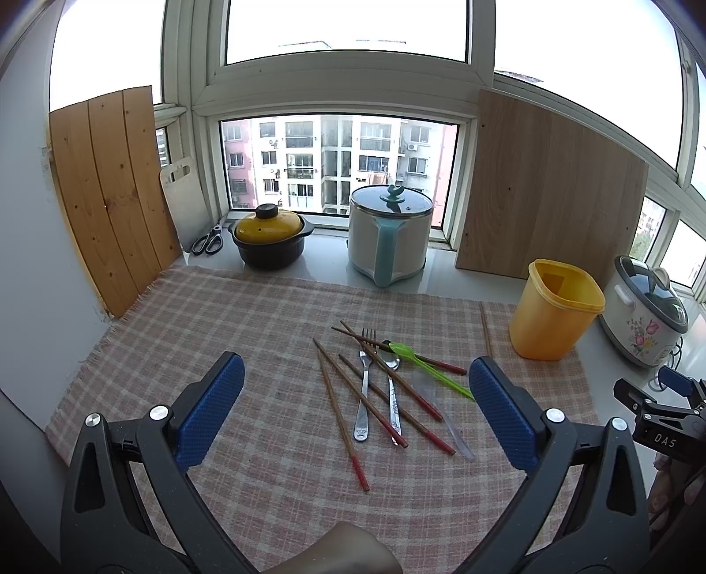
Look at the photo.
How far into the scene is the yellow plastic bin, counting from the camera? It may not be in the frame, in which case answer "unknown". 311 mm.
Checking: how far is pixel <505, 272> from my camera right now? 581 mm.
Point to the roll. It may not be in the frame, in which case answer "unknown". unknown
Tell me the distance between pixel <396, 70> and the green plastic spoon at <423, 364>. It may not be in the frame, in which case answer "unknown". 559 mm.
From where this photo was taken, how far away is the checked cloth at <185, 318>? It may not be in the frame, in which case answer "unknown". 435 mm.
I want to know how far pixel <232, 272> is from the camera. 553 mm.
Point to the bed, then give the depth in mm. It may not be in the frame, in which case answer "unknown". unknown
